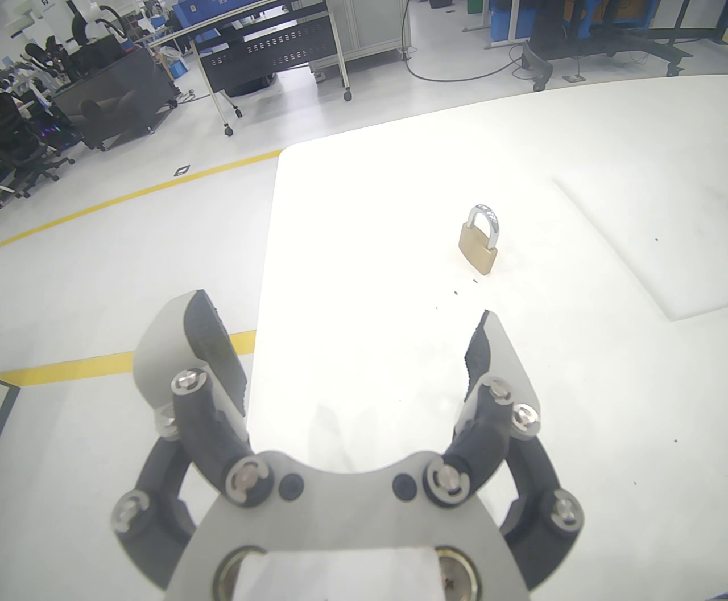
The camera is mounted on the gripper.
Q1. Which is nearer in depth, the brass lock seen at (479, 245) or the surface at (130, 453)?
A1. The nearer one is the brass lock seen at (479, 245).

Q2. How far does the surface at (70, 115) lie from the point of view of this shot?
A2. Roughly 2.94 metres.

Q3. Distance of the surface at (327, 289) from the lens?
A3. About 0.30 metres from the camera.

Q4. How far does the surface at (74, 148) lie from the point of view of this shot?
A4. I'd say 3.70 metres.

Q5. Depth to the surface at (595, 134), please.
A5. Maybe 0.34 metres.

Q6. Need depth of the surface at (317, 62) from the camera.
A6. About 2.51 metres from the camera.

